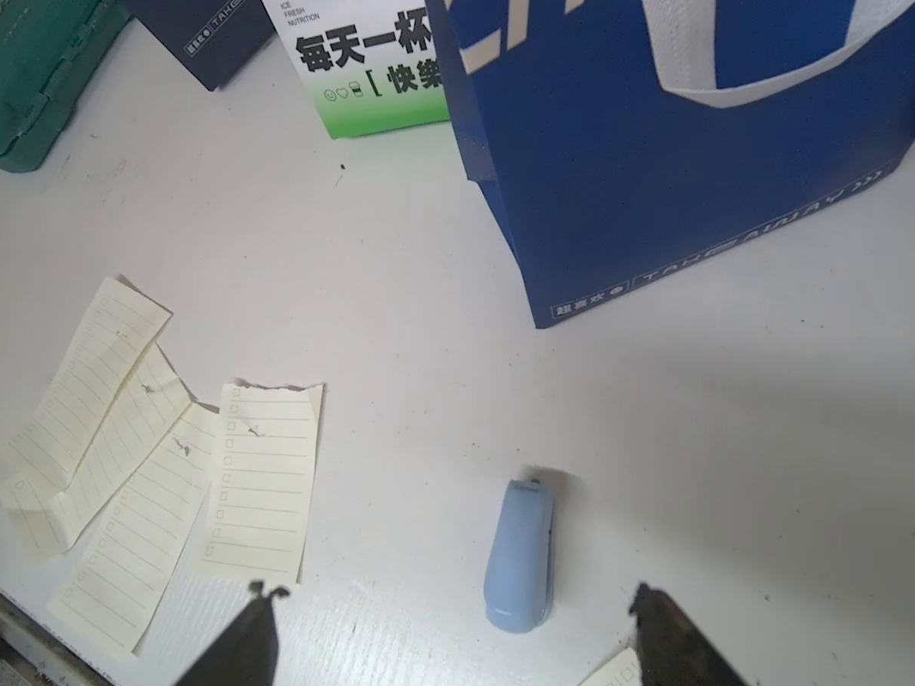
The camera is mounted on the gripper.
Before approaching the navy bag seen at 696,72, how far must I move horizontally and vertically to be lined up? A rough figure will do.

Slide 0.08 m right and 0.09 m up.

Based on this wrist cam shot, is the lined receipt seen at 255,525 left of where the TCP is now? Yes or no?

Yes.

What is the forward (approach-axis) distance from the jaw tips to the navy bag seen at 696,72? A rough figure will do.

0.13 m more.

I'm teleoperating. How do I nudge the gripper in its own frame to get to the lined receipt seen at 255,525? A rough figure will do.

Move 0.12 m left, 0.14 m down and 0.16 m forward.

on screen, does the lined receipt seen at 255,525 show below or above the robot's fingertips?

In the image, the lined receipt seen at 255,525 is above the robot's fingertips.

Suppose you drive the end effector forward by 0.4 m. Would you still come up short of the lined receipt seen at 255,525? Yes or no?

No.

